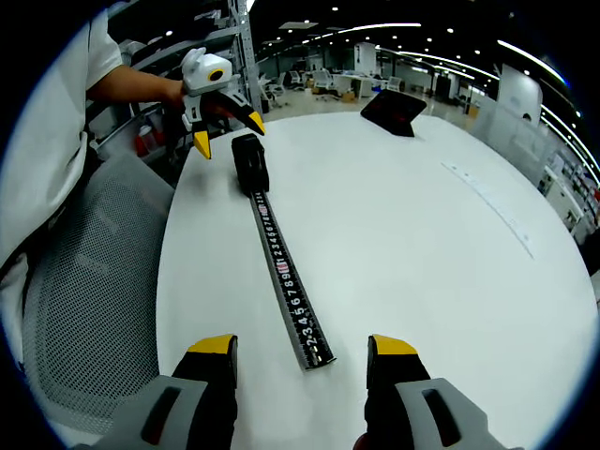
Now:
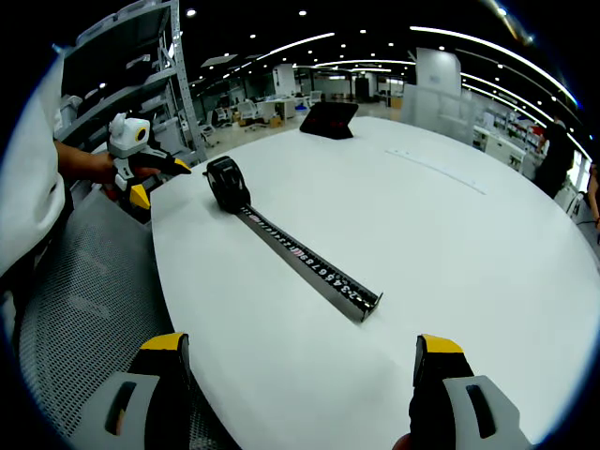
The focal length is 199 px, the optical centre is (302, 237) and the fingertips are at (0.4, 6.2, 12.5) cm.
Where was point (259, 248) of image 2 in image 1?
[252, 247]
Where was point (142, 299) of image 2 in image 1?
[141, 260]
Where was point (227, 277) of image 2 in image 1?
[212, 268]
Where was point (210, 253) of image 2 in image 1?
[209, 236]
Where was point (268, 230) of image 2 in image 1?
[268, 229]
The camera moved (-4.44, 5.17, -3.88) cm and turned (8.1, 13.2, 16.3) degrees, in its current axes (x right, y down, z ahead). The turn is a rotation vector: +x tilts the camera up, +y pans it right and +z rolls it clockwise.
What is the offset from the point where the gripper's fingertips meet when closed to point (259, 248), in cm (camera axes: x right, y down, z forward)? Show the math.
In image 1: (252, 247)
Lens distortion: small
With the camera's turn undone = (252, 247) rotated by (-8.1, -13.2, -16.3) degrees = (208, 300)
Parallax in y = 300 - 248 = 52 px
Pixels from centre = 300 - 237 = 63 px
Depth = (focal length * move down - pixels from centre * move ahead) / parallax = (199 * 5.17 - 63 * (-3.88)) / 52 = (1028.83 - (-244.44)) / 52 = 1273.27 / 52 = 24.5 cm
Right of the camera = (x - centre x) * depth / focal length = (259 - 302) * 24.5 / 199 = -5.3 cm
Down from the camera = (y - centre y) * depth / focal length = (248 - 237) * 24.5 / 199 = 1.4 cm
Offset = (right, down, depth) - fingertips = (-5.3, 1.4, 24.5) - (0.4, 6.2, 12.5) = (-5.7, -4.8, 12.0) cm
Is that point where the fingertips would close? no
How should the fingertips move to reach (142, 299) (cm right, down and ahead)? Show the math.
In image 1: (141, 260)
Lens distortion: too large to triangulate
Depth ≈ 19.5 cm
Right of the camera ≈ -21.7 cm
Down from the camera ≈ 8.4 cm
Offset = (right, down, depth) - fingertips = (-21.7, 8.4, 19.5) - (0.4, 6.2, 12.5) = (-22.1, 2.2, 7.0) cm
Is that point where the fingertips would close? no
